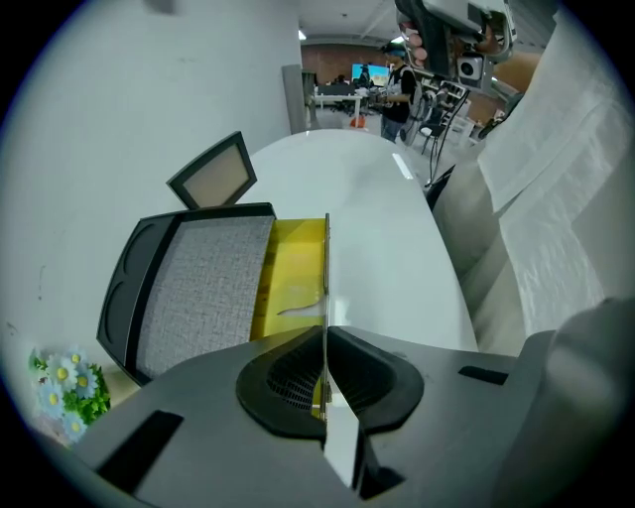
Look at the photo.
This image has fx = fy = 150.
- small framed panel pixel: [213, 172]
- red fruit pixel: Not in the image.
